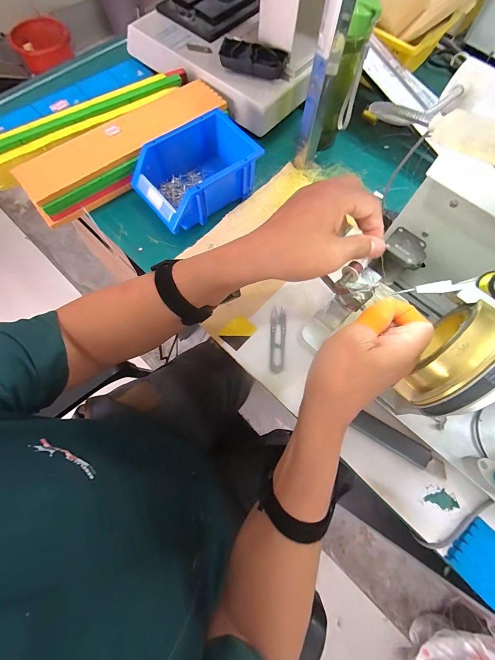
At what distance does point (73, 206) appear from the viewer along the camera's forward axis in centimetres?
47.3

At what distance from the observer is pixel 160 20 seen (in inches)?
23.26

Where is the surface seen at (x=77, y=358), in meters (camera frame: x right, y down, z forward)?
(-0.189, 0.032, 0.326)

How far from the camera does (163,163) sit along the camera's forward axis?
488 mm

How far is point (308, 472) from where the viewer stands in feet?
0.826

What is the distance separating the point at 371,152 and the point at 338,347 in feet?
1.675

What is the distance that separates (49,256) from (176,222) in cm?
134.2

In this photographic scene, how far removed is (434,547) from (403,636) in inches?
32.84

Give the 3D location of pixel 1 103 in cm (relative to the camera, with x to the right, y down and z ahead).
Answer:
(-50.5, -46.5, 60.0)

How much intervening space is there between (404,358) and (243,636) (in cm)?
29.0

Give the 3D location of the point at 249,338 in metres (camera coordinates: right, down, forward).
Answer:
(0.002, 0.012, 0.426)

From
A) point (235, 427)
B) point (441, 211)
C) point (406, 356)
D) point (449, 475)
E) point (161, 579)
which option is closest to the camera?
point (406, 356)

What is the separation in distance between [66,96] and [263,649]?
941mm

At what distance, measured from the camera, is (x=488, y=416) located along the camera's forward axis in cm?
37.9

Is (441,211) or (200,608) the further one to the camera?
(441,211)

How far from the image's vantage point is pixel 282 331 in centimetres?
43.0

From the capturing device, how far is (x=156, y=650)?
215 millimetres

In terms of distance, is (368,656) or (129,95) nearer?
(129,95)

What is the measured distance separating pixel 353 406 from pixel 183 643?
237 mm

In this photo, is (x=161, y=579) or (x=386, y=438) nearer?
(x=161, y=579)

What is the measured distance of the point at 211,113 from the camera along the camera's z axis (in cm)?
48.1

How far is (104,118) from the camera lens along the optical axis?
1.654 ft

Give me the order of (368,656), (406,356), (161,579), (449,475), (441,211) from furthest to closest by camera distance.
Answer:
(368,656)
(449,475)
(441,211)
(161,579)
(406,356)
